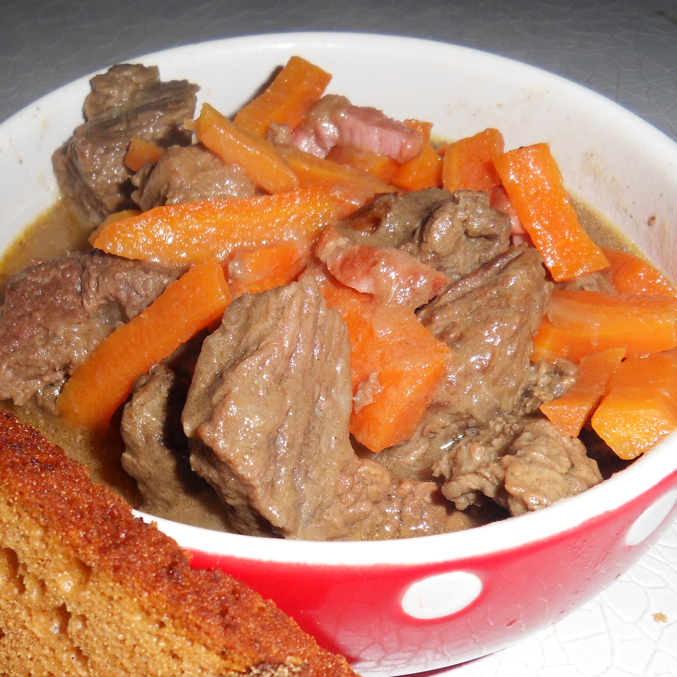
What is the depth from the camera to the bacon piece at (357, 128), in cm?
18.9
